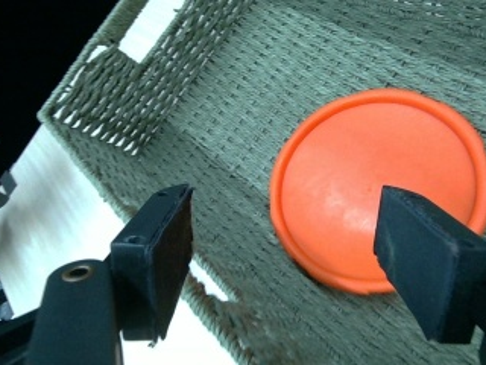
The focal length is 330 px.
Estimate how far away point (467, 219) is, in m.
0.20
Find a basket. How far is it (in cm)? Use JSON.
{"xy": [184, 117], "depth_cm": 36.1}
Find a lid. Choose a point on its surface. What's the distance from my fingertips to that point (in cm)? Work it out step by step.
Where the fingertips would meet: pixel (277, 201), depth ≈ 11.2 cm
Lid: pixel (385, 137), depth ≈ 24.3 cm
Ahead = object depth - fingertip depth = 24.3 - 11.2 = 13.1 cm
Right of the fingertips ≈ 8.9 cm
Down from the fingertips ≈ -3.9 cm
Distance = sqrt(ahead^2 + right^2 + down^2) = sqrt(13.1^2 + 8.9^2 + (-3.9)^2) = 16.3 cm
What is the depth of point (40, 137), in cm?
50.6
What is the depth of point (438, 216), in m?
0.08
